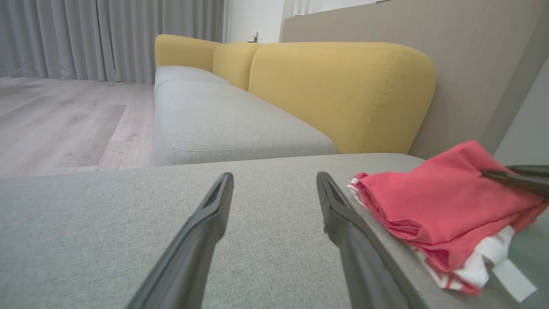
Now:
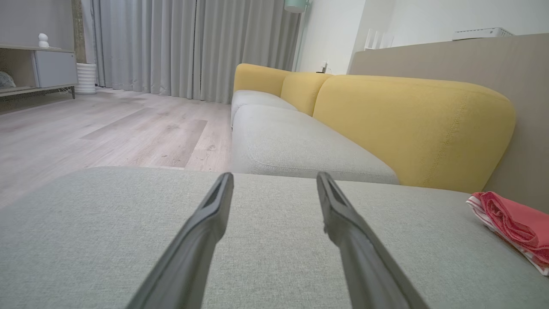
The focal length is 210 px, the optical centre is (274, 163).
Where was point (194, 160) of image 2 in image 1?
[110, 155]
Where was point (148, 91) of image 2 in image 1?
[45, 75]
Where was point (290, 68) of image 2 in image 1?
[220, 39]
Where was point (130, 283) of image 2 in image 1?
out of view
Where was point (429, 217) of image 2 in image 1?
hidden
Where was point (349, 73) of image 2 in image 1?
[281, 41]
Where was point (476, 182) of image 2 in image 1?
[405, 141]
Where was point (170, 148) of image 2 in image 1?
[76, 143]
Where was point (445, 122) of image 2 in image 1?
[375, 84]
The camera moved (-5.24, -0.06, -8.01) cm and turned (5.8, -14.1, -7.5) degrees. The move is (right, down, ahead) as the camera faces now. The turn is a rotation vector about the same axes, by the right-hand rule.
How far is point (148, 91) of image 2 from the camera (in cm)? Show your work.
Match in image 1: (45, 75)
Lens distortion: too large to triangulate
Estimated depth ≈ 323.5 cm
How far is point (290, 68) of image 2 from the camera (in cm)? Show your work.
Match in image 1: (220, 39)
Lens distortion: small
Without the rotation = (220, 39) rotated by (-5.8, 14.1, 7.5) degrees = (288, 66)
Shift in x = 288 − 290 = -2 px, too small to triangulate
Estimated depth ≈ 351.2 cm
